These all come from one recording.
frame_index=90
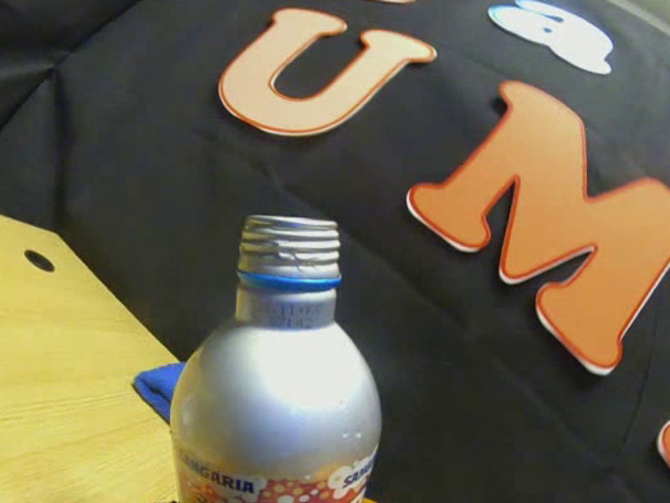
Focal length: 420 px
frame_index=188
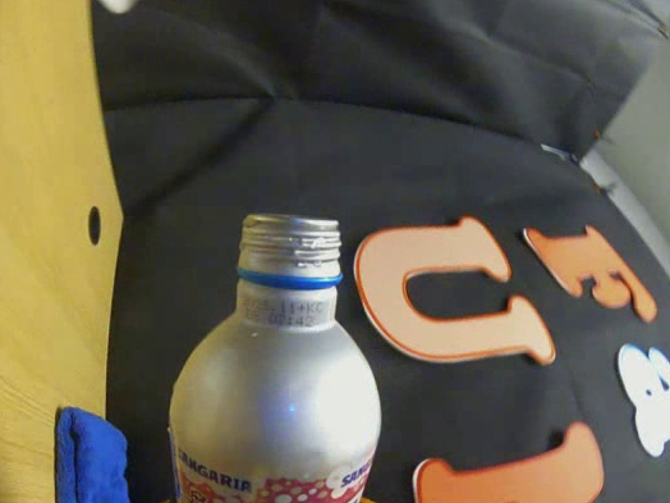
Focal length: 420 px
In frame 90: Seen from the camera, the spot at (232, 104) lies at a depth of 23.8 inches.
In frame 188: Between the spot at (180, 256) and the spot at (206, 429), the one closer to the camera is the spot at (206, 429).
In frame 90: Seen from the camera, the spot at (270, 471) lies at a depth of 3.1 inches.
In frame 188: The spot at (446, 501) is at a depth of 15.5 inches.
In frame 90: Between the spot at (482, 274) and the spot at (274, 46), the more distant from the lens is the spot at (274, 46).
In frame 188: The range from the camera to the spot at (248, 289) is 3.8 inches.
